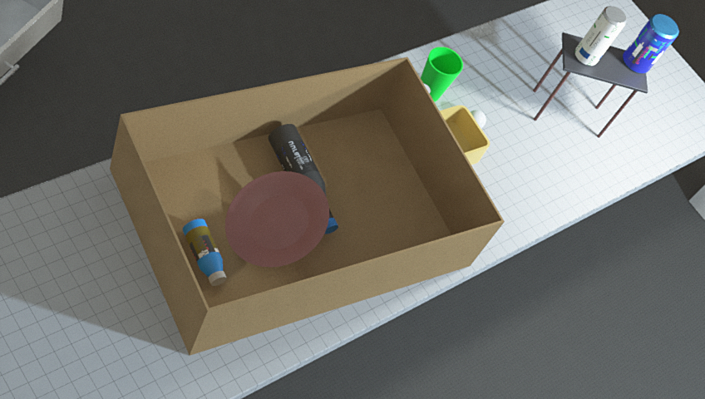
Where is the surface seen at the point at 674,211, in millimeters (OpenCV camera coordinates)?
(960, 36, 3241)

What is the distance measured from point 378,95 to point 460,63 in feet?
0.645

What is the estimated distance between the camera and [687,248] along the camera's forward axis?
3.177 metres

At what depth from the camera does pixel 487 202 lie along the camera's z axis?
80.30 inches

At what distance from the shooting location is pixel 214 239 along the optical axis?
2.005 m

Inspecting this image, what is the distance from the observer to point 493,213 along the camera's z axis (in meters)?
2.031

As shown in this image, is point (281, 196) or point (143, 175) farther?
point (281, 196)

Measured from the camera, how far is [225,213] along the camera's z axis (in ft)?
6.705

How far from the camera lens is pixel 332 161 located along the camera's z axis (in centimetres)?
218.4

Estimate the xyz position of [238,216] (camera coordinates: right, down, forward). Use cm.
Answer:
(-21.4, 3.2, 204.0)

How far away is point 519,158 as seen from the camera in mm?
2343

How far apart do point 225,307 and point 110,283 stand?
0.857 feet

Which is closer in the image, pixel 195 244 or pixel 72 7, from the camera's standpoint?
pixel 195 244

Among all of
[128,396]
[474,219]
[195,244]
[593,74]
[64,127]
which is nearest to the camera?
[128,396]

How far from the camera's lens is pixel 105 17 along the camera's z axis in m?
3.002

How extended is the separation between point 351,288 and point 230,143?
1.327 feet

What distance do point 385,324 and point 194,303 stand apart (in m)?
1.022
